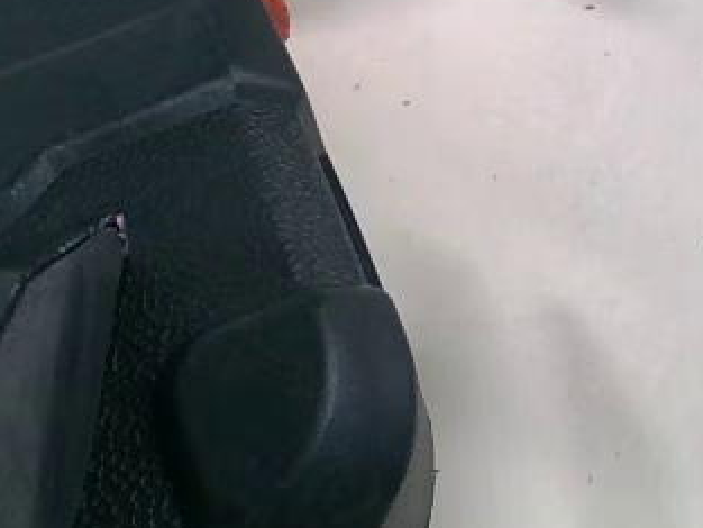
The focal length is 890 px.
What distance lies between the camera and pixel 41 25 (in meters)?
0.12

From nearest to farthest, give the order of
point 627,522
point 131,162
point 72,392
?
point 72,392 < point 131,162 < point 627,522

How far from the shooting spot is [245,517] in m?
0.09

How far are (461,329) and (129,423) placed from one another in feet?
0.27

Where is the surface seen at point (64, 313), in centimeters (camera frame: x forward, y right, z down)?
(8.5, -2.8, 0.5)

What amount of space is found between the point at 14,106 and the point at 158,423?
0.05 meters

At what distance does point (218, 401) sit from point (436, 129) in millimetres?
110

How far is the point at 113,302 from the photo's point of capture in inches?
3.98

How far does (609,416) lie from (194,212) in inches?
3.42

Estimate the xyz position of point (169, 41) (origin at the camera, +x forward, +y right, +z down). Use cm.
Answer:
(11.8, -2.5, -3.0)

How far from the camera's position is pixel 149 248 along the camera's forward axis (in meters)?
0.10

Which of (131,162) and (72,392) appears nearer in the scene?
(72,392)

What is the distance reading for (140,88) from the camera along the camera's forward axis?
0.11 metres

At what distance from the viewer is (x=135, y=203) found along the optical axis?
10.7 centimetres

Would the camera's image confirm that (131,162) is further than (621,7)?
No

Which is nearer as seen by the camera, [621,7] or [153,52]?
[153,52]

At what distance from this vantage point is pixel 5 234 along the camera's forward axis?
0.11 metres

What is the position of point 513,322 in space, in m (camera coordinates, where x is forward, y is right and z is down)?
(0.166, 0.030, 0.011)

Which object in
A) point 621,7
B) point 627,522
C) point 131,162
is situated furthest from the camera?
point 621,7

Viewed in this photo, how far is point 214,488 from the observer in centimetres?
9.0

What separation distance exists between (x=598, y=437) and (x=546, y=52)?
0.294ft

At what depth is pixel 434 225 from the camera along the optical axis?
6.98 inches

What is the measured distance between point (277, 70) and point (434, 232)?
0.07 meters
